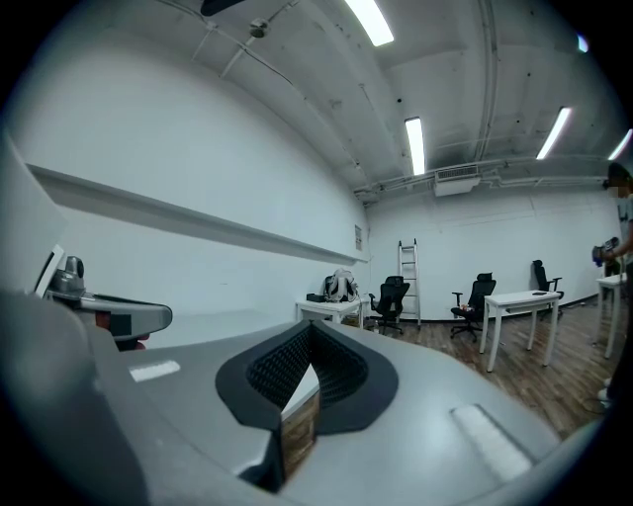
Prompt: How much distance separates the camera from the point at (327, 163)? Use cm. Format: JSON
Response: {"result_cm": 241.0}

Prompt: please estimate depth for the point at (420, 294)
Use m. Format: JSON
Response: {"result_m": 2.593}

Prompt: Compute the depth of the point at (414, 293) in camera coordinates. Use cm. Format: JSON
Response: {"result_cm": 264.0}

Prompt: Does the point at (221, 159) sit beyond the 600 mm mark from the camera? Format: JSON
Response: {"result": true}

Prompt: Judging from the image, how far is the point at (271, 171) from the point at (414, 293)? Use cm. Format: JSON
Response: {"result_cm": 324.9}

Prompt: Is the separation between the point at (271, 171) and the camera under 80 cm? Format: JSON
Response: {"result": false}

